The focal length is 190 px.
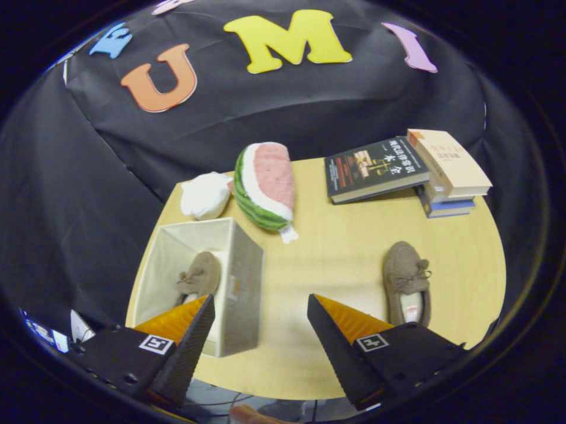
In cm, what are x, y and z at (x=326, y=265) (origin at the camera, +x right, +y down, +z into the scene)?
(9.6, 13.3, 39.5)

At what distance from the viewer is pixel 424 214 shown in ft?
1.289

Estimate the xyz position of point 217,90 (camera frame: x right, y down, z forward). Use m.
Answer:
(-0.219, -0.497, 0.510)

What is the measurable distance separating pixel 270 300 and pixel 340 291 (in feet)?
0.490

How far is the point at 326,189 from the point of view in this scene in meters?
0.535

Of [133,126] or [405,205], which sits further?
[133,126]

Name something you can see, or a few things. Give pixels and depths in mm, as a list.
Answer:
- plush watermelon slice [264, 185]: 420 mm
- storage box [238, 277]: 301 mm
- dark book [373, 168]: 437 mm
- round wooden table [332, 259]: 400 mm

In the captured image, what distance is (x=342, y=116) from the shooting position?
0.590 m

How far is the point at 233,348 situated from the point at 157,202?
1054 millimetres

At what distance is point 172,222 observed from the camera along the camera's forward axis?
24.72 inches

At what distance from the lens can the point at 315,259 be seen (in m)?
0.410

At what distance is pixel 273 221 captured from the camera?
414 mm

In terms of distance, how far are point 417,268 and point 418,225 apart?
162 mm

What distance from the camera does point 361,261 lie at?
375 mm

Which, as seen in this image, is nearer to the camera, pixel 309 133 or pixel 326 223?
pixel 326 223

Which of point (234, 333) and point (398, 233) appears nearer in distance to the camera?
point (234, 333)

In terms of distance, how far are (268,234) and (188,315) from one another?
0.391m

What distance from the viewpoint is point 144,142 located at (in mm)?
652
